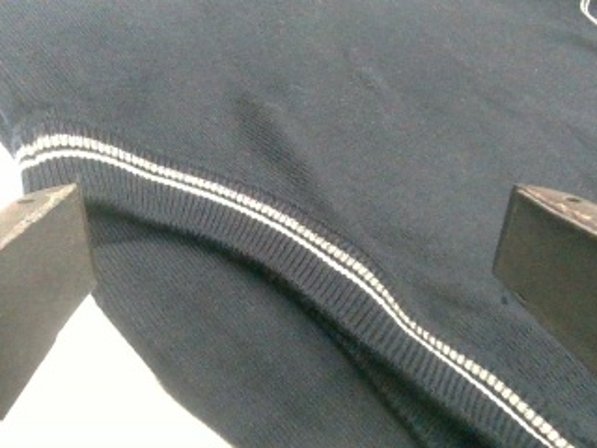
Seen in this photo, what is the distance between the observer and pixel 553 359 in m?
0.14

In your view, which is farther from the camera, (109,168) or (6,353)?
(109,168)

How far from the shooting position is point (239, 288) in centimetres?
13.3

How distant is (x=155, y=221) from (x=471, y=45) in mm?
253

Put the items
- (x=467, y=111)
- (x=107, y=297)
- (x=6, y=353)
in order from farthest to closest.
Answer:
(x=467, y=111), (x=107, y=297), (x=6, y=353)

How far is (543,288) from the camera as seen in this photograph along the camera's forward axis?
0.265 feet

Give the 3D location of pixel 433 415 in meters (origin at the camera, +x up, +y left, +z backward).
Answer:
(-0.057, -0.040, -0.123)

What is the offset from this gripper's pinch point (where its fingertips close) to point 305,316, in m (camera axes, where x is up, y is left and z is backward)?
(-0.035, -0.004, -0.025)

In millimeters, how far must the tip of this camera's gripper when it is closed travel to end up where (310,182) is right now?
60

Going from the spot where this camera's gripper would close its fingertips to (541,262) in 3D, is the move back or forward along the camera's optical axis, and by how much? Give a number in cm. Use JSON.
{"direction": "back", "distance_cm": 2.7}

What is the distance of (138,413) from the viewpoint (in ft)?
0.35

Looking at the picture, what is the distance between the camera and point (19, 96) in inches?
5.23

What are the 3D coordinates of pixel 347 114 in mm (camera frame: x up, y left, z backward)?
(54, -24, -201)

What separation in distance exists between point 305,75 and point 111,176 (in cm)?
12.1

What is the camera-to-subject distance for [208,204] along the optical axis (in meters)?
0.14

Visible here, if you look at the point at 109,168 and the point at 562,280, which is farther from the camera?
the point at 109,168

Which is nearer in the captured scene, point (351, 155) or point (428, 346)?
point (428, 346)

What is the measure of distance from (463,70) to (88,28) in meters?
0.21

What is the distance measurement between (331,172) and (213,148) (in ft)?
0.16

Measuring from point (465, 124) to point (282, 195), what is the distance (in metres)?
0.12

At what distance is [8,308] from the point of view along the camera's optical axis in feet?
0.20

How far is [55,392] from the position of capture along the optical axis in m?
0.11

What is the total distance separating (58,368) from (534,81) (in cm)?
30.7

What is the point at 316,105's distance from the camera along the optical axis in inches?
7.81

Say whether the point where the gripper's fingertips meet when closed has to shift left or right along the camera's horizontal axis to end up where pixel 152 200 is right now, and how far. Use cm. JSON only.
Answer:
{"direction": "left", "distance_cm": 4.8}

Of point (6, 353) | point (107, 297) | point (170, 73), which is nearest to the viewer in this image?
point (6, 353)

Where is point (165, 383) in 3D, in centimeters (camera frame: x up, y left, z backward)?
(-4.6, 3.8, -11.3)
